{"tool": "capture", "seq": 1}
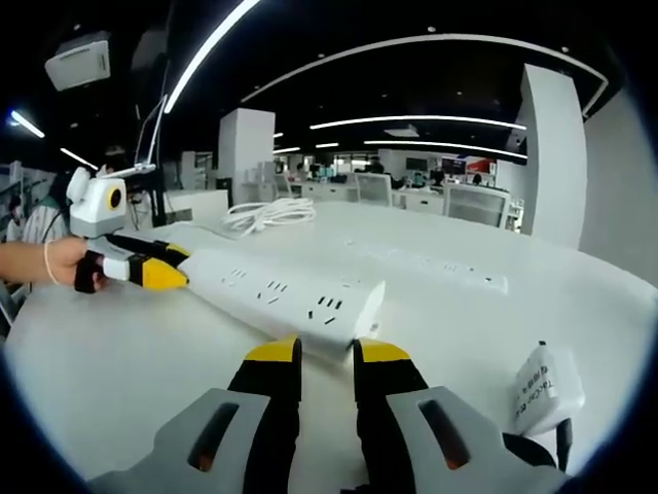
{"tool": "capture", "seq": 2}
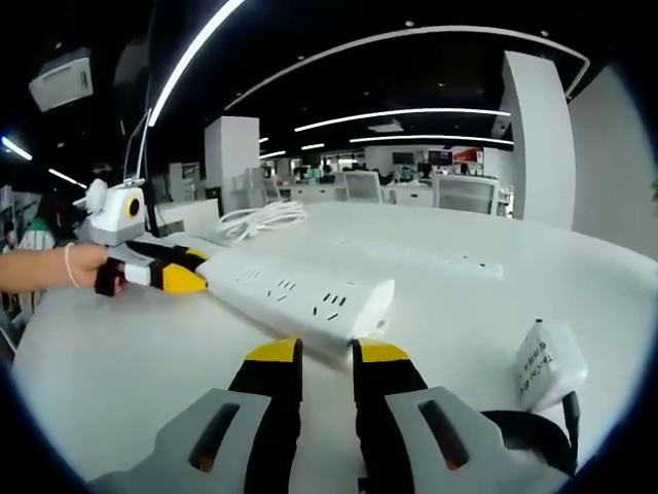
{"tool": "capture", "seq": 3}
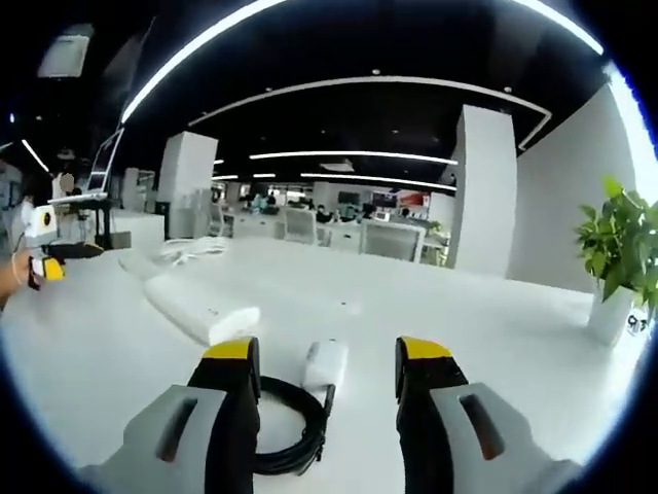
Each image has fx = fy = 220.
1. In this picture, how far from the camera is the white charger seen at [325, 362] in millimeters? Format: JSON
{"result_mm": 162}
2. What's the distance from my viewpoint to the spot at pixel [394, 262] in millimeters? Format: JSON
{"result_mm": 870}
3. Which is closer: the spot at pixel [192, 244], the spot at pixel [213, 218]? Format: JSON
{"result": "spot at pixel [192, 244]"}
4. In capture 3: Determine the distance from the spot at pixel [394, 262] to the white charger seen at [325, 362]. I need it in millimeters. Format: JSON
{"result_mm": 761}
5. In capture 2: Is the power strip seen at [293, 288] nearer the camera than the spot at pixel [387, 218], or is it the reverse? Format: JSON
{"result": "power strip seen at [293, 288]"}
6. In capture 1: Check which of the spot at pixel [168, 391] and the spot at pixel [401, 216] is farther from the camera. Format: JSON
{"result": "spot at pixel [401, 216]"}
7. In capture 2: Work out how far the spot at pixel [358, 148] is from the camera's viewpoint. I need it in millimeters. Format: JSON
{"result_mm": 4728}
